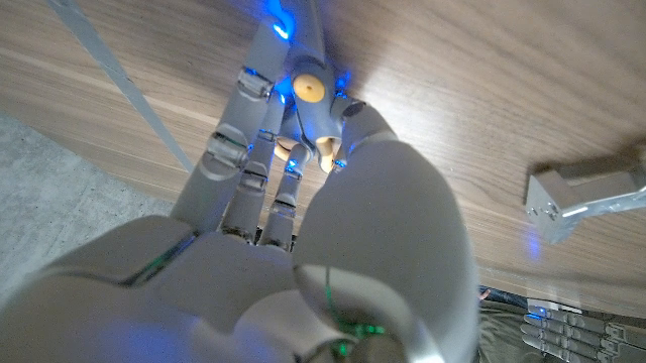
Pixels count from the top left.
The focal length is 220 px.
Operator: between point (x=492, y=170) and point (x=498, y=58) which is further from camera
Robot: point (x=492, y=170)
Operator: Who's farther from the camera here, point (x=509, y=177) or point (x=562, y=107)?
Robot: point (x=509, y=177)
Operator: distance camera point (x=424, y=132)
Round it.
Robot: 10 centimeters
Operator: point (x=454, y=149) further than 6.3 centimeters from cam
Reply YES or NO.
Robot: YES
